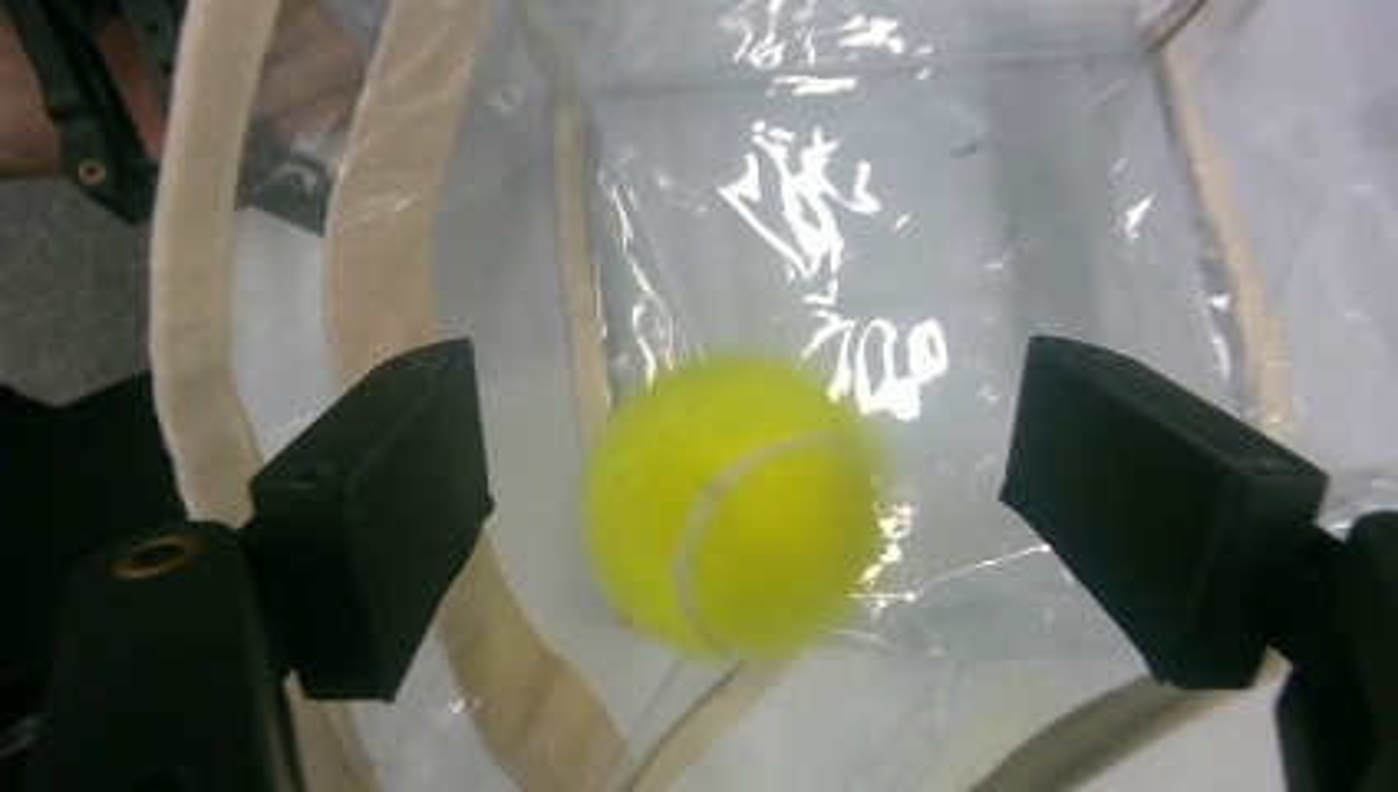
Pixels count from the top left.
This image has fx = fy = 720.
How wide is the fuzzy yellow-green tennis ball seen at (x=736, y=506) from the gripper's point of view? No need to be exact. 4 in
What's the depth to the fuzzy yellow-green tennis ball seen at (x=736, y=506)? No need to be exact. 10 in
